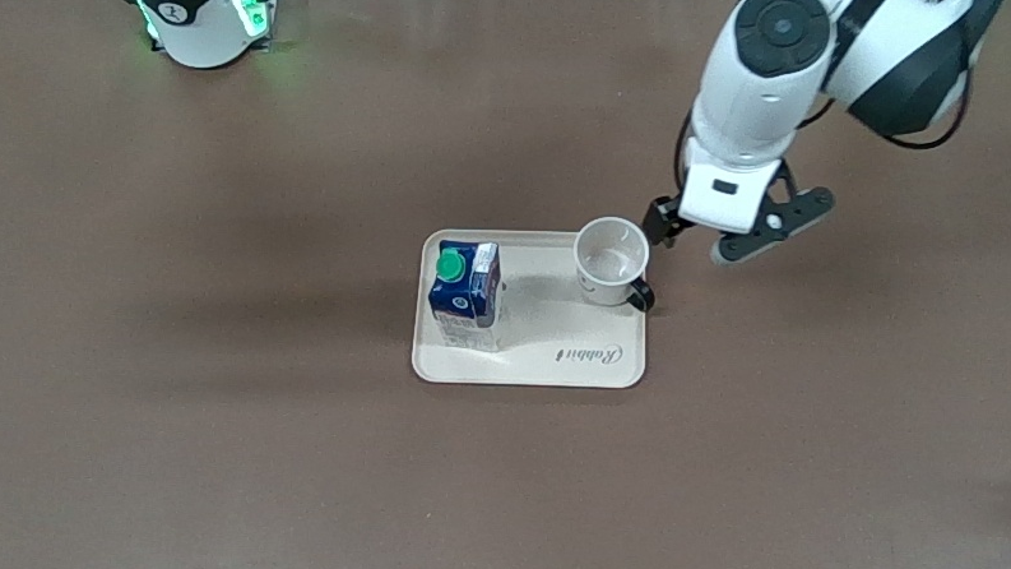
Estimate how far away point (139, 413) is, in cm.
109.9
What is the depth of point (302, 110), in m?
1.256
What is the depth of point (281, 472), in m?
1.064
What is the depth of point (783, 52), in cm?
58.0
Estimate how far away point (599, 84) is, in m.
1.247
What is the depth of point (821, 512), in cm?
103.3
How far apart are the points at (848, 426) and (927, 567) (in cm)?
18.7
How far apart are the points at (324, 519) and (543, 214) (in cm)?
50.1
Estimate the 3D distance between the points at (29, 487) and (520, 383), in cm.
63.6
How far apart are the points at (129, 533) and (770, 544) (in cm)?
79.1
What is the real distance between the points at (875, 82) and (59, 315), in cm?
106.1
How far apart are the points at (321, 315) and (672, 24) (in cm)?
68.9
